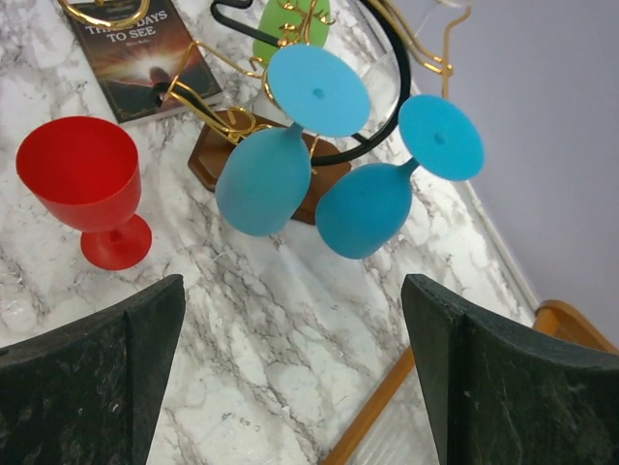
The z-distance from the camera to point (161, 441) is 0.379 m.
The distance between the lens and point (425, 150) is 0.272 m.
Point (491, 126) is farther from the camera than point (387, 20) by 0.289 m.
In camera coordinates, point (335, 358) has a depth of 0.463 m.
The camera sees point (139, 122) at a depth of 0.501 m.
